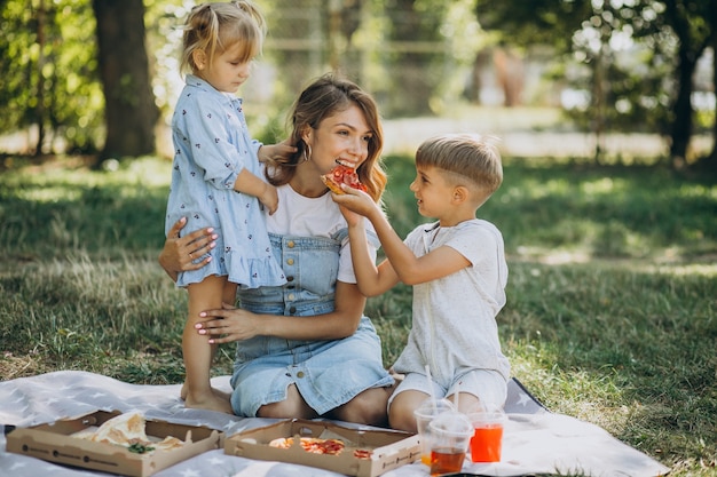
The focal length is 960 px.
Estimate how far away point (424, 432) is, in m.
3.080
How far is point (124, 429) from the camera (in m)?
3.156
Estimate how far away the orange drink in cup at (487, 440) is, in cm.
310.9
